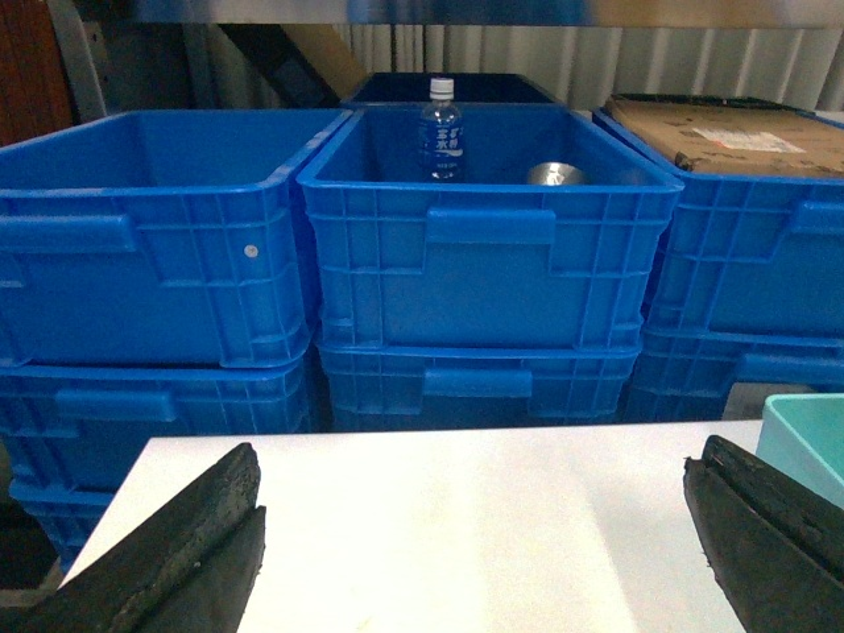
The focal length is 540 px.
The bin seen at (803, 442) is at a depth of 322 mm.
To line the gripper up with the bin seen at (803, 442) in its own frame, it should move 217 mm right and 153 mm down.
